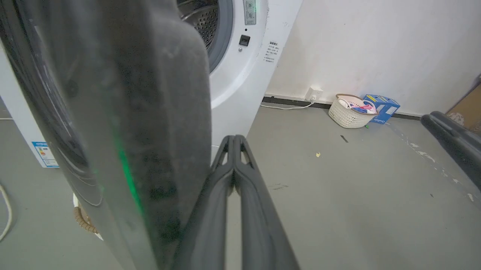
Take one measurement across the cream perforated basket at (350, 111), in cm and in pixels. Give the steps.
Real size ≈ 27.5 cm
Edges: (331, 104), (370, 119)
Apparent size = √((370 − 331)² + (119 − 104)²) = 42 px
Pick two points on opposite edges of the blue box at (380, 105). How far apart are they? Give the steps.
Real size ≈ 20.8 cm
Edges: (377, 122), (382, 96)
Apparent size = √((382 − 377)² + (122 − 96)²) = 26 px
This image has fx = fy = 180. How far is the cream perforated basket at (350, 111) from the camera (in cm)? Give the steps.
Distance = focal length × real size / apparent size = 180 × 27.5 / 42 = 117.9 cm
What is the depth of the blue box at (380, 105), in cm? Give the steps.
Distance = focal length × real size / apparent size = 180 × 20.8 / 26 = 144.0 cm
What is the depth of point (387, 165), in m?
1.05
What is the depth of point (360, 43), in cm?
108.3
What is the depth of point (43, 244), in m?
0.41
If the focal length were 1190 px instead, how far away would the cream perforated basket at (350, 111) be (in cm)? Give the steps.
Distance = focal length × real size / apparent size = 1190 × 27.5 / 42 = 779.2 cm
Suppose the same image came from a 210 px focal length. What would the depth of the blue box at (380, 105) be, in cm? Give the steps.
Distance = focal length × real size / apparent size = 210 × 20.8 / 26 = 168.0 cm
